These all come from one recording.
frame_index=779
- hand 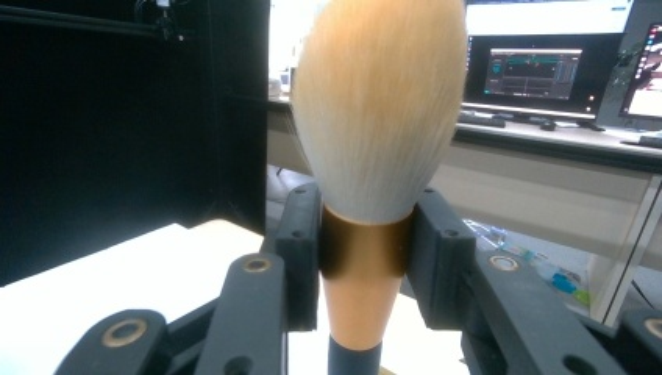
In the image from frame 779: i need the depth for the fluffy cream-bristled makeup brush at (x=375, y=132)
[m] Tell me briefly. Roughly 0.07 m from the viewpoint.
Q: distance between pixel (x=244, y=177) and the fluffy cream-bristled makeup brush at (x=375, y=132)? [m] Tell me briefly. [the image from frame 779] Roughly 1.48 m.
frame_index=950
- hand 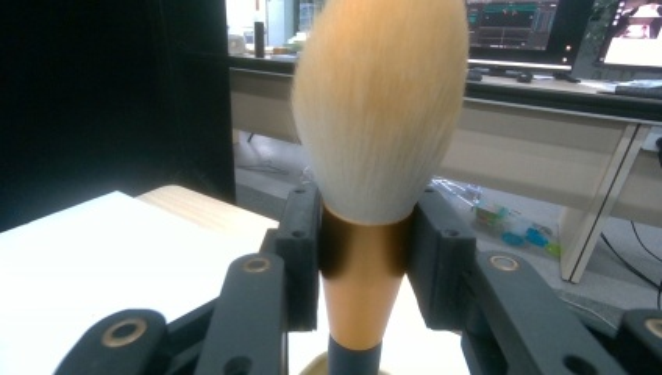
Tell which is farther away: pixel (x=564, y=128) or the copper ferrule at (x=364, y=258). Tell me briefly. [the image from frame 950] Pixel (x=564, y=128) is further.
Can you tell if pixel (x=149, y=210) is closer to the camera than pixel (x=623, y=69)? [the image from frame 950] Yes
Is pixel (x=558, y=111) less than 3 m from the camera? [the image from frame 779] Yes
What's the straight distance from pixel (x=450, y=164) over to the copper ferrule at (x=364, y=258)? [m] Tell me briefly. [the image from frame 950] That's roughly 1.48 m.
